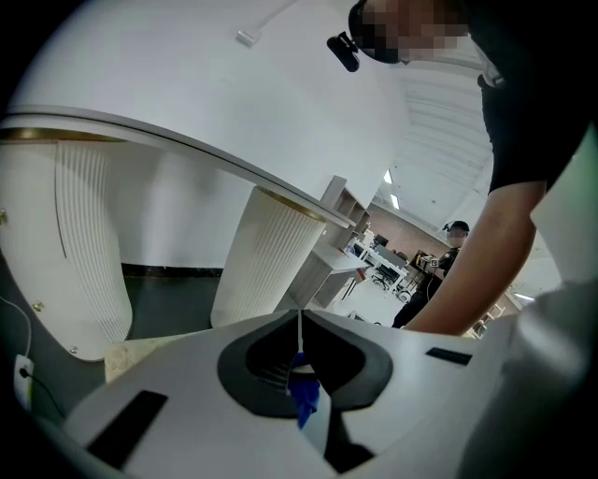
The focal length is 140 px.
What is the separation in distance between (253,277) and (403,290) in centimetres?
501.0

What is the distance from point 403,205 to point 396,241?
135.7cm

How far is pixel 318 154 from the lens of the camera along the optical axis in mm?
869

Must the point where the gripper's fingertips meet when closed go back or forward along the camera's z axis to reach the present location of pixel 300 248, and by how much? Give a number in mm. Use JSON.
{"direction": "forward", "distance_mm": 354}

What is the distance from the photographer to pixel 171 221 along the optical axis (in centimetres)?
56.3

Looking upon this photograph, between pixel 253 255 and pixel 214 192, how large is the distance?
0.451m

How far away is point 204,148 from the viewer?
15.4 centimetres

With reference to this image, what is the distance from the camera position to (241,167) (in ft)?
0.677

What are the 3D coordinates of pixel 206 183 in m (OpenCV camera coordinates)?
(-0.445, -0.281, 0.587)

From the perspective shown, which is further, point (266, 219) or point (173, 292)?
point (173, 292)

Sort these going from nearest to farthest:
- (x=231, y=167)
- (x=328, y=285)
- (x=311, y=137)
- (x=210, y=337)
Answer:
1. (x=210, y=337)
2. (x=231, y=167)
3. (x=311, y=137)
4. (x=328, y=285)

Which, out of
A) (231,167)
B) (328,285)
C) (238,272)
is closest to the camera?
(231,167)

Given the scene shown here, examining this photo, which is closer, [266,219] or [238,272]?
[266,219]

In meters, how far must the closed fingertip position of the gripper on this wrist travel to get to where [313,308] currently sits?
1.654

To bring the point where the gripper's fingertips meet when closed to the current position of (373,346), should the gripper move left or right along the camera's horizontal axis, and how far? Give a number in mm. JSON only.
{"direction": "right", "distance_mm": 29}

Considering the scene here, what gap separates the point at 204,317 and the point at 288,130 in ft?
3.703

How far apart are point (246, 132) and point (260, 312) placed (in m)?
0.822

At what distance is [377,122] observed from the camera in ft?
3.330

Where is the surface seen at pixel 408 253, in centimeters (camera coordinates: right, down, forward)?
(401.9, 41.9, 438.6)

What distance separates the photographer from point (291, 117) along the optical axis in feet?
2.048

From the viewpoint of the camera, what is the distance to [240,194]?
727 millimetres

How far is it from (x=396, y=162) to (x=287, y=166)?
299.1 centimetres

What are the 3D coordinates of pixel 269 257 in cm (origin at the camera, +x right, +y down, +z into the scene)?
(-9.4, 5.2, 44.5)

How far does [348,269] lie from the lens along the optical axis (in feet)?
4.082

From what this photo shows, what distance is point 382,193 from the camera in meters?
4.384

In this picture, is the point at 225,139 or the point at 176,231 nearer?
the point at 225,139

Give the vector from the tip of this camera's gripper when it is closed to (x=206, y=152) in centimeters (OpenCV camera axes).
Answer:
(-14.0, -18.2, 5.2)
